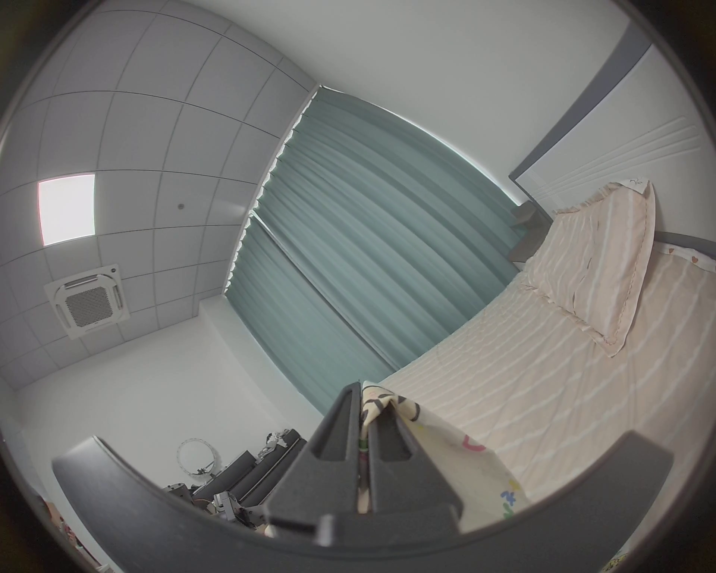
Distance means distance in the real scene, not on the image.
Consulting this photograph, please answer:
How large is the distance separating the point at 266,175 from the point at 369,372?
2.582 metres

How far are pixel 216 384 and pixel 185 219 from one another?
225.7 cm

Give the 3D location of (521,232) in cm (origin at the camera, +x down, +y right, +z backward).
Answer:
(-41.7, 126.1, -117.6)

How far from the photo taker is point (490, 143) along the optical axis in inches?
29.33

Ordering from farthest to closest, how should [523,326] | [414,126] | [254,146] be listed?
1. [254,146]
2. [414,126]
3. [523,326]

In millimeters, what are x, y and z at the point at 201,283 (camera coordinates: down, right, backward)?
(-52, -2320, -2384)

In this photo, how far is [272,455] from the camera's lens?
1.746 m

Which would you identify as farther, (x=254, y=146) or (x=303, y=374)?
(x=303, y=374)

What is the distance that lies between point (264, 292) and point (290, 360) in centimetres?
101.5

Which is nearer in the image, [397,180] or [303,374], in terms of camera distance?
[397,180]

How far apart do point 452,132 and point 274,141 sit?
1.832 metres

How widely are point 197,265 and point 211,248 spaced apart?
12.08 inches

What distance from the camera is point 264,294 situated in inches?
96.25

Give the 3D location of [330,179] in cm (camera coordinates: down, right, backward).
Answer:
(-101.7, -25.3, -168.7)

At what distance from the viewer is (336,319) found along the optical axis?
6.605 ft

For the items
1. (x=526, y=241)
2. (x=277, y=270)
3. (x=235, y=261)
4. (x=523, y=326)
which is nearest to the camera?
(x=523, y=326)

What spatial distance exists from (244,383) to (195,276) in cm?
171.5

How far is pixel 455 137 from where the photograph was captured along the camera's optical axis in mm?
982

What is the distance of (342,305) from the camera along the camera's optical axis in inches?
76.10

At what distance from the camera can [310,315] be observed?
2166mm

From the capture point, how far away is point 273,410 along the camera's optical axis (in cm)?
228.7

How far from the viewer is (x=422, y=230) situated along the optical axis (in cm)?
146.5

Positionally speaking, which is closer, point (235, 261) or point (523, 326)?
point (523, 326)
